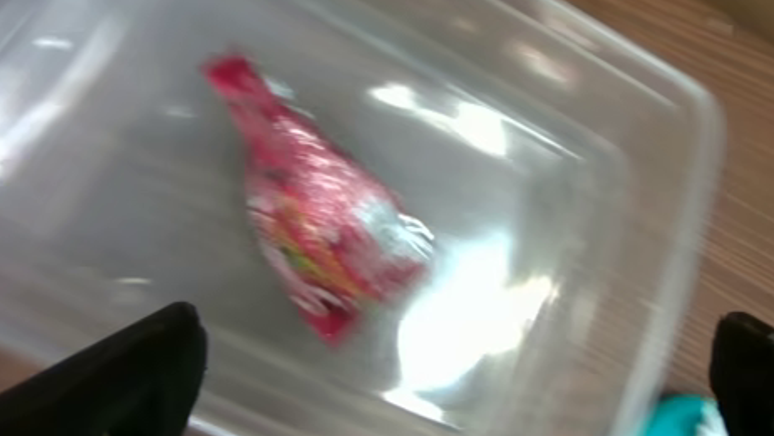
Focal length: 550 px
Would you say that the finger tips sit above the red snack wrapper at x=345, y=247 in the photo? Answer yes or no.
no
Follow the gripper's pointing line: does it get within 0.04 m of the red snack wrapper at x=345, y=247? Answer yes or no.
no
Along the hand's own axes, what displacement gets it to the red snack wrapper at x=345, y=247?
left by 0.053 m, down by 0.083 m, forward by 0.134 m
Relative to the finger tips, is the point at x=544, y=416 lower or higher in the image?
lower
